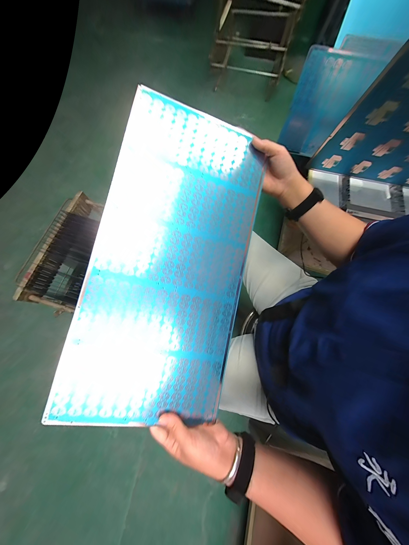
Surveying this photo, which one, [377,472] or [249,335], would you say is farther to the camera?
[249,335]

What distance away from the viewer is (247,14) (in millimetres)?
1404

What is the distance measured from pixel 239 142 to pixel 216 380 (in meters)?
0.430

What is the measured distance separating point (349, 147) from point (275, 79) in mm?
1453

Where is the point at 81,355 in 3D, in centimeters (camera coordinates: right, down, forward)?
(-17.7, 11.8, 25.6)

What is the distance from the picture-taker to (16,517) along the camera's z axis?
0.717 metres

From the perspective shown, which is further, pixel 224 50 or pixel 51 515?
pixel 224 50

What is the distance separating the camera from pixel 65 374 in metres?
0.249

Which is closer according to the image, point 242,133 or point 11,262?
point 242,133

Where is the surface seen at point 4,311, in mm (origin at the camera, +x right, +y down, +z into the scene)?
(-1000, 196, 893)

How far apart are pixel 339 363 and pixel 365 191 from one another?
2.220 ft

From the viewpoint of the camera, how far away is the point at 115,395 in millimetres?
266

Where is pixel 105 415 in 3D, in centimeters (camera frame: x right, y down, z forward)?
(-14.3, 20.7, 25.8)

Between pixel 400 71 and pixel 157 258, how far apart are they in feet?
1.797

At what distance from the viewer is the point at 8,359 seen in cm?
87.4

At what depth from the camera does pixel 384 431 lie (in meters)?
0.152

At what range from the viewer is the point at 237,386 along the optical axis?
430mm

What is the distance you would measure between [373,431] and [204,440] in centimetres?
21.2

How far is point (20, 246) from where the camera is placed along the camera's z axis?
3.427ft

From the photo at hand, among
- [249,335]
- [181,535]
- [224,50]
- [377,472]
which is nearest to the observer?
[377,472]

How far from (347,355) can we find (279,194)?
29.4 centimetres

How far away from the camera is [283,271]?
533 mm

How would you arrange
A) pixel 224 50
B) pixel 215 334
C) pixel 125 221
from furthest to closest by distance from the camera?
pixel 224 50
pixel 215 334
pixel 125 221
